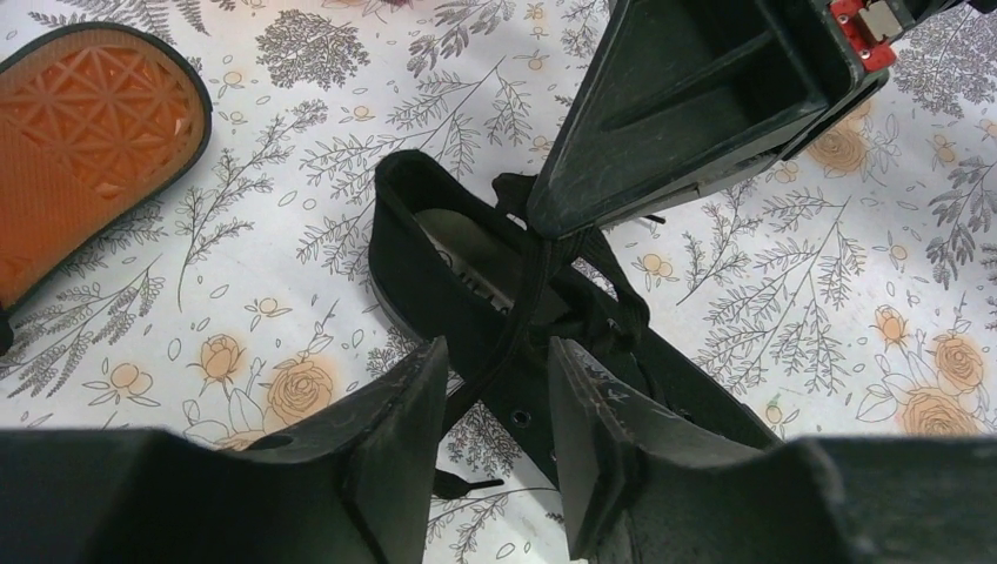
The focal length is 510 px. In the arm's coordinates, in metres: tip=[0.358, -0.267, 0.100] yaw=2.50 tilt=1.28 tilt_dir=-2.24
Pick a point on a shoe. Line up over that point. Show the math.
Shoe: pixel (105, 102)
Going straight down, the gripper lands at: (485, 374)
Offset right in the picture ≈ -0.156 m
Offset up in the picture ≈ 0.105 m
Picture right, in the arm's axes = (cos(yaw), sin(yaw)) = (cos(2.50), sin(2.50)) = (-0.801, 0.598)
Picture up, in the arm's axes = (-sin(yaw), cos(yaw)) = (-0.598, -0.801)
Move = offset right × picture right + offset up × picture up = -0.156 × (-0.801, 0.598) + 0.105 × (-0.598, -0.801) = (0.062, -0.177) m
New position = tip + move = (0.358, -0.267) + (0.062, -0.177) = (0.420, -0.444) m
Distance to move = √(0.062² + (-0.177)²) = 0.188 m
Lined up before moving (within 0.02 m)? 0.188 ≥ 0.02, so no
